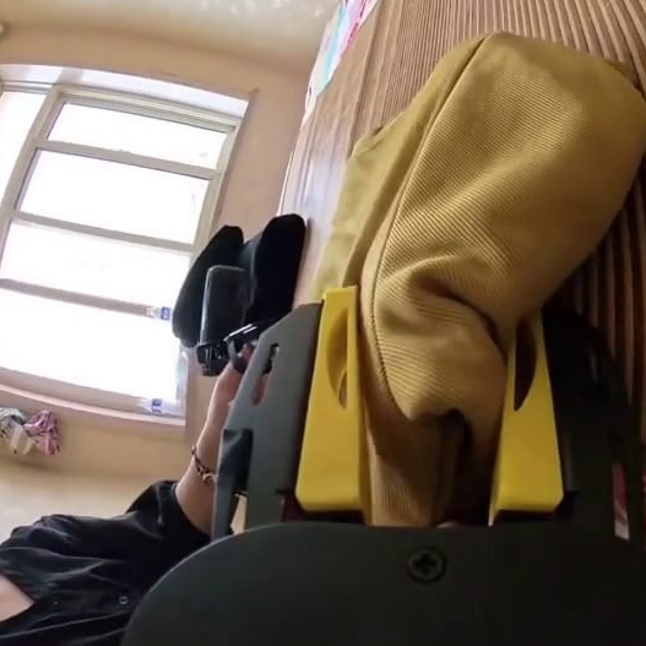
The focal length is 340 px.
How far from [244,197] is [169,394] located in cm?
118.4

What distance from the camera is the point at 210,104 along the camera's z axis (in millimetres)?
1833

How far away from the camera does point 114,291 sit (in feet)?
6.186

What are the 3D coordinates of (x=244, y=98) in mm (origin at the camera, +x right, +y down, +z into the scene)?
(-531, -1272, 1777)

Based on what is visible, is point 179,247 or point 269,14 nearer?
point 269,14

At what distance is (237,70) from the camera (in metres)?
1.745

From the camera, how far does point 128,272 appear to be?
74.88 inches

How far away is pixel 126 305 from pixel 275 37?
5.536ft

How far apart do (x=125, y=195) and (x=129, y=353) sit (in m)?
0.906

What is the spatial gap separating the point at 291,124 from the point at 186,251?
95.5 cm

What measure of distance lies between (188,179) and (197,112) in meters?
0.423

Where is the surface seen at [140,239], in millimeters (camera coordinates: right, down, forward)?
(-1092, -454, 1898)

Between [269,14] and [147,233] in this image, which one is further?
[147,233]

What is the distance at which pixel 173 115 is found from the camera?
187.4cm

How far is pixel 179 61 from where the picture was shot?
5.442 ft

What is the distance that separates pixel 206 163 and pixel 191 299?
1378 millimetres

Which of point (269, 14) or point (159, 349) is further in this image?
point (159, 349)

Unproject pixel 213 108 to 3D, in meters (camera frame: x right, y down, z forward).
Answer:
(-0.742, -1.267, 1.867)

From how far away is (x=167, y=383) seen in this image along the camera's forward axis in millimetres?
1956

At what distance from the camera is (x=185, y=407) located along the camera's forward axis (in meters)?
1.841

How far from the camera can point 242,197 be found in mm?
1886
